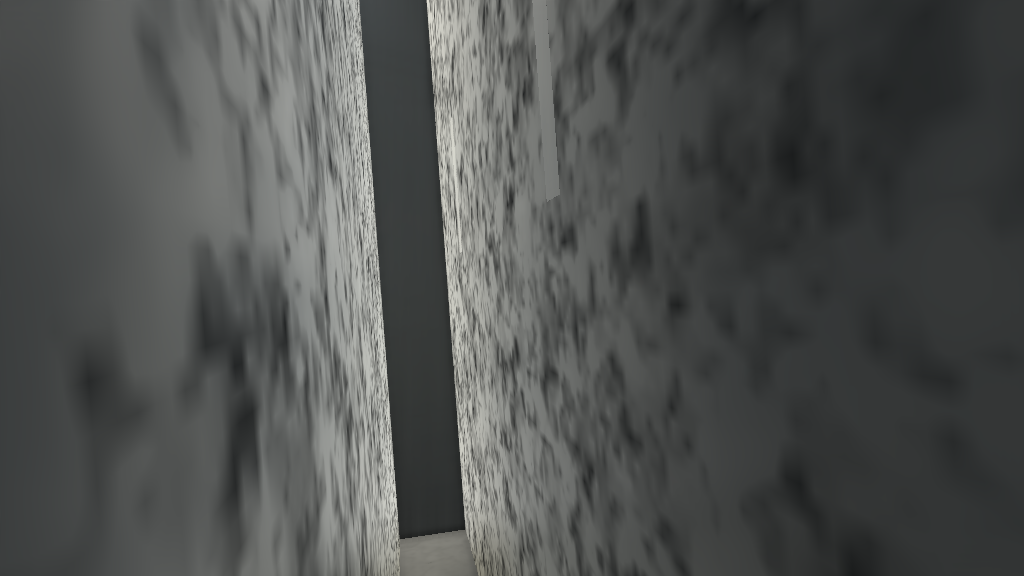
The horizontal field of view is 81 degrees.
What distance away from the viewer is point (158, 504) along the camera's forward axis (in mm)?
96

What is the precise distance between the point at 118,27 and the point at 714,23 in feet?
0.629

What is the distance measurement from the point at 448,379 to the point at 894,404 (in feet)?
4.430

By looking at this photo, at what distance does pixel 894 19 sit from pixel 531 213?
391mm

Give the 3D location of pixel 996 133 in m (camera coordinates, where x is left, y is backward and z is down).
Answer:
(-0.097, -0.120, -0.031)

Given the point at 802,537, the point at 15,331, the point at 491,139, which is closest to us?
the point at 15,331

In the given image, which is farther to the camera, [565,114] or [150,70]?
[565,114]

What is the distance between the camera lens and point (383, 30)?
1435 millimetres

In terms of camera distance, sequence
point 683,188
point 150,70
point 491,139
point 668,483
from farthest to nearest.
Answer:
point 491,139
point 668,483
point 683,188
point 150,70

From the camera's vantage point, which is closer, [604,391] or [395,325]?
[604,391]

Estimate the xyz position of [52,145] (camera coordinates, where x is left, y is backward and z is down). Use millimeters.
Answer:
(56, -73, -17)

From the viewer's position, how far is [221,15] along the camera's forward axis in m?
0.157

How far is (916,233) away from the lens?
5.51 inches

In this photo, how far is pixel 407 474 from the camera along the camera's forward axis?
144.3 cm

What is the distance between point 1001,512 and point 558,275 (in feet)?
1.114

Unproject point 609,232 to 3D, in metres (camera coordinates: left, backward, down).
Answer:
(-0.055, -0.339, -0.031)

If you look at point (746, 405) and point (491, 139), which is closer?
point (746, 405)

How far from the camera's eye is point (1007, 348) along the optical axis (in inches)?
4.76

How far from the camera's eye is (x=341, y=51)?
632 mm

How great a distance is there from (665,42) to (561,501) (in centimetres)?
37.1

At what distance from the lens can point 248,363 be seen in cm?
15.8

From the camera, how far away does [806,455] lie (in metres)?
0.185

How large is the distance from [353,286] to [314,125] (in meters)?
0.232
